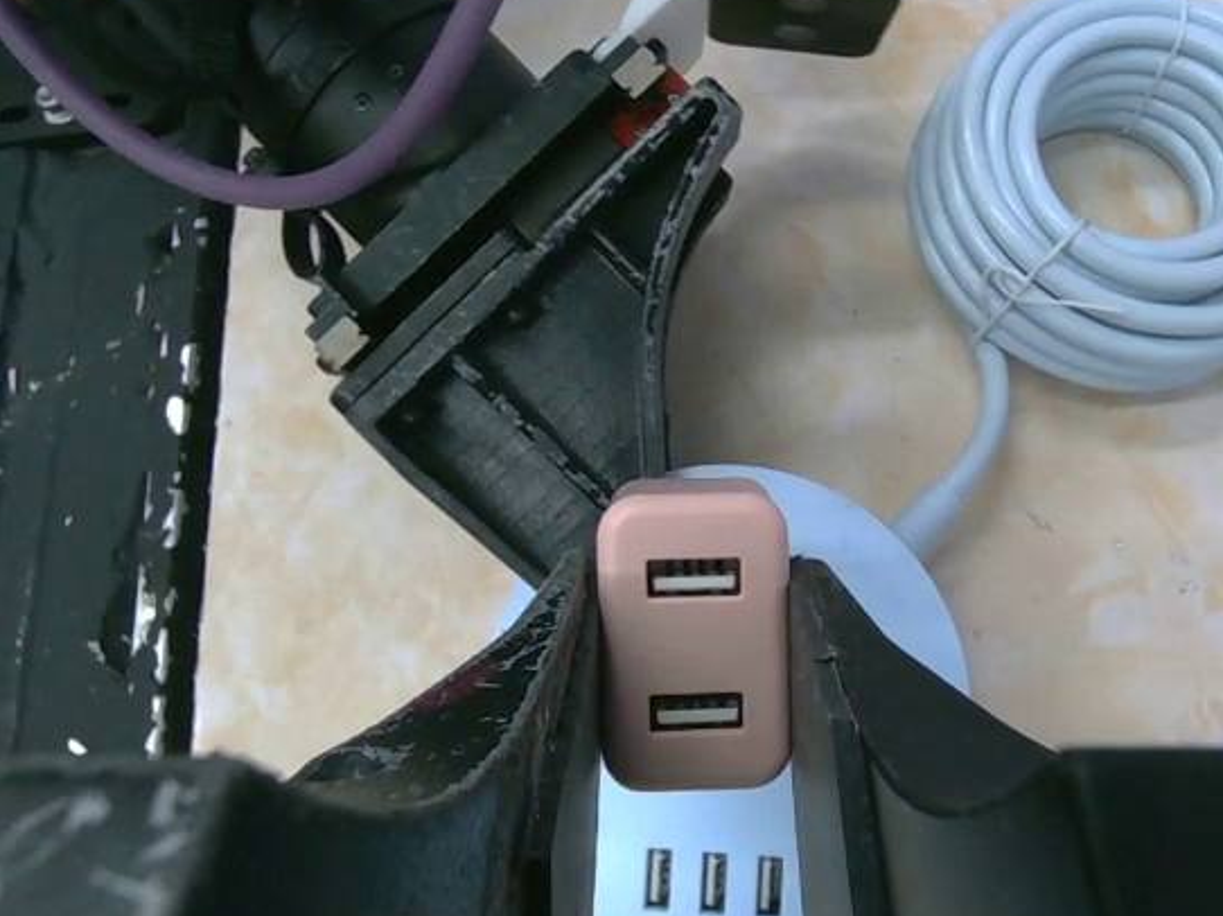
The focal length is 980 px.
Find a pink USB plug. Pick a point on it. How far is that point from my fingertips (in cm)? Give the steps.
Where the fingertips would meet: pixel (712, 577), depth ≈ 14.9 cm
Pink USB plug: pixel (693, 538), depth ≈ 12.8 cm
Ahead = object depth − fingertip depth = 12.8 − 14.9 = -2.1 cm
Right of the fingertips ≈ -0.2 cm
Down from the fingertips ≈ -0.8 cm
Distance = √(ahead² + right² + down²) = √((-2.1)² + (-0.2)² + (-0.8)²) = 2.3 cm
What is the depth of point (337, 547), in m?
0.271
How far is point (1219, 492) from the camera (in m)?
0.249
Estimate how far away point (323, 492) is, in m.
0.276
